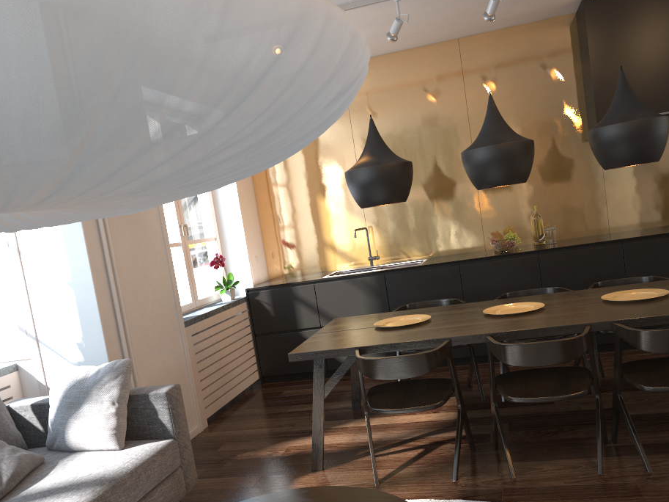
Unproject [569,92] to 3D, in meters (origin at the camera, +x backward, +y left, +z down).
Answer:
(-5.69, -2.03, -1.37)

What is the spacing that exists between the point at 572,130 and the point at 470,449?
3329mm

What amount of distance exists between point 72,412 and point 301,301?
8.99 ft

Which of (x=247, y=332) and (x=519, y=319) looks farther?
(x=247, y=332)

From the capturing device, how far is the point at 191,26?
66 centimetres

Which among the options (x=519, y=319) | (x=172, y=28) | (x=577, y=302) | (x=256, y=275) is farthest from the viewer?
(x=256, y=275)

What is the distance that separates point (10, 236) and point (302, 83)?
3486mm

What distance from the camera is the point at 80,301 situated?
12.3 feet

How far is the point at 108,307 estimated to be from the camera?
3.83m

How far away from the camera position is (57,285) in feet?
12.4

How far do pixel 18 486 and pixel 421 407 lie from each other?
1867mm

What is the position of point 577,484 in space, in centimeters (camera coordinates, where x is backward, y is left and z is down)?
(-292, -112, 107)

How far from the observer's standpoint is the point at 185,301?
82.5ft

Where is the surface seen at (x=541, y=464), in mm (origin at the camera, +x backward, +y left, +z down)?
(-3192, -1042, 1073)

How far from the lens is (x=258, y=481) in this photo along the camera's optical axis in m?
3.54

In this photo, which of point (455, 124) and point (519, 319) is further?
point (455, 124)

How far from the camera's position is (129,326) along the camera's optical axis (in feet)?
13.1

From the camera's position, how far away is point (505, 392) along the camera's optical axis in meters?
3.19

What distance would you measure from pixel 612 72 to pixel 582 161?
82 centimetres

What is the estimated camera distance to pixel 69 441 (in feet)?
10.2

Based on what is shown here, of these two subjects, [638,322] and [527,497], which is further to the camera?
[638,322]

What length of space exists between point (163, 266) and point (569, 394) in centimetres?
281

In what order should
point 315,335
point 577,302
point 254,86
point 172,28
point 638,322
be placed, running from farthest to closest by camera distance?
point 315,335 > point 577,302 > point 638,322 > point 254,86 > point 172,28
